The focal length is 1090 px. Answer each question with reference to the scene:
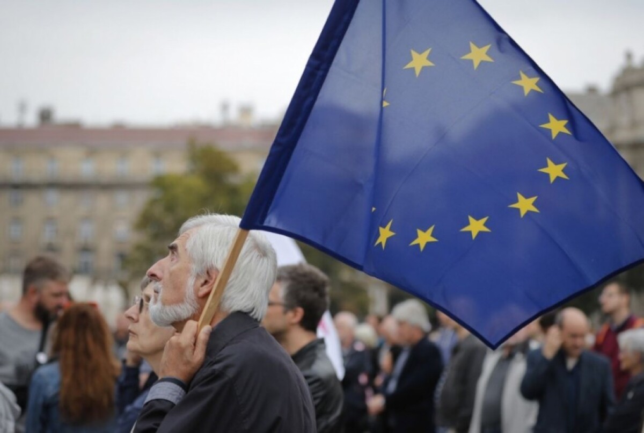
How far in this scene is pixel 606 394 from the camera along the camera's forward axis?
24.8 feet

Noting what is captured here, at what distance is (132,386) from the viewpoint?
559 centimetres

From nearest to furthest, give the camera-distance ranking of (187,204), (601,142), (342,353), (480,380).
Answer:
(601,142)
(480,380)
(342,353)
(187,204)

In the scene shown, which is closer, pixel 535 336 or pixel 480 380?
pixel 480 380

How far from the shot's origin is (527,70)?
12.5ft

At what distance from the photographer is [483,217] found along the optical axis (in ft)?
12.3

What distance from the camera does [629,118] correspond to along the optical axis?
7812 centimetres

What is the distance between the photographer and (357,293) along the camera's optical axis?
74.0 meters

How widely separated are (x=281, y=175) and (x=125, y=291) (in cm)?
7707

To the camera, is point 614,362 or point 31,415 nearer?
point 31,415

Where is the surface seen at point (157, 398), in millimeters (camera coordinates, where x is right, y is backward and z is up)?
(-475, -3141, -526)

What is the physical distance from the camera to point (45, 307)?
6547 mm

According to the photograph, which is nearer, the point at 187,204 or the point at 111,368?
the point at 111,368

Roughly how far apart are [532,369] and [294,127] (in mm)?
4707

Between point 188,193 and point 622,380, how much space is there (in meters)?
59.5

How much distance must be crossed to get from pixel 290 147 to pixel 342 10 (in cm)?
48

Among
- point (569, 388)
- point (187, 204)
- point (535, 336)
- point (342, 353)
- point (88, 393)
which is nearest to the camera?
point (88, 393)

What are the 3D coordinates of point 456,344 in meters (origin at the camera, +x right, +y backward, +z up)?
(1.29, -10.43, -1.22)

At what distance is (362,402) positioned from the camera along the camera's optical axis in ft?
32.5

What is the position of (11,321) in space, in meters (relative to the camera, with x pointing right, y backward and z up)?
(-1.85, -6.49, -0.63)

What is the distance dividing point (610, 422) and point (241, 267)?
14.2 ft

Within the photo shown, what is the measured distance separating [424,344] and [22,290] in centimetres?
455

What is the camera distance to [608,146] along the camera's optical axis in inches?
151
